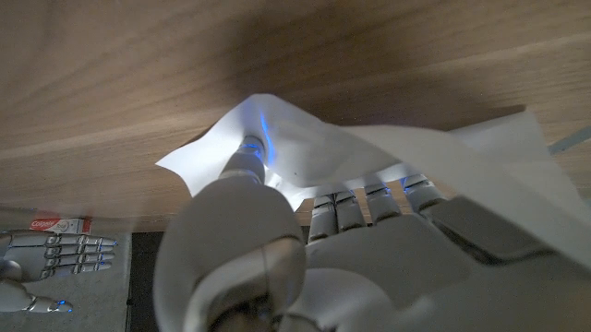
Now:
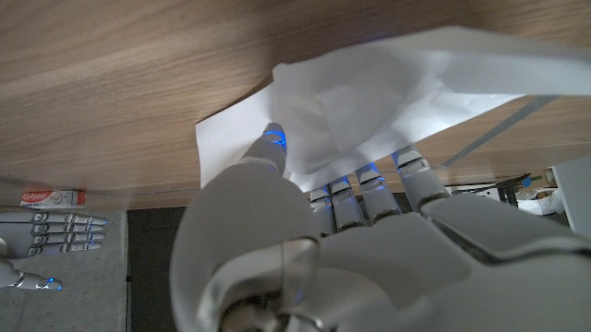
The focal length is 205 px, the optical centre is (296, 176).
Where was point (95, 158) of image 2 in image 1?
[103, 200]
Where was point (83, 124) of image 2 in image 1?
[93, 180]
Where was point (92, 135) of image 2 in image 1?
[101, 186]
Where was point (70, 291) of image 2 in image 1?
[70, 316]
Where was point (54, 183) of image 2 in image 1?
[64, 215]
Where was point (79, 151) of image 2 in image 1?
[89, 195]
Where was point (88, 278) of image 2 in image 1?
[88, 302]
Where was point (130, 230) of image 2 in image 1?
[134, 252]
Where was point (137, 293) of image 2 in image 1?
[135, 319]
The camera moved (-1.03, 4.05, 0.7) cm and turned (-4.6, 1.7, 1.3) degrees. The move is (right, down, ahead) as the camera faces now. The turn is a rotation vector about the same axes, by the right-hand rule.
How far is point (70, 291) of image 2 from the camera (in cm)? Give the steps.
In image 1: (70, 316)
Lens distortion: small, but non-square pixels can throw off triangulation
Depth: about 82.8 cm
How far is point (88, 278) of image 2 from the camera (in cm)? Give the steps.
In image 1: (88, 302)
Lens distortion: small, but non-square pixels can throw off triangulation
Depth: about 88.6 cm
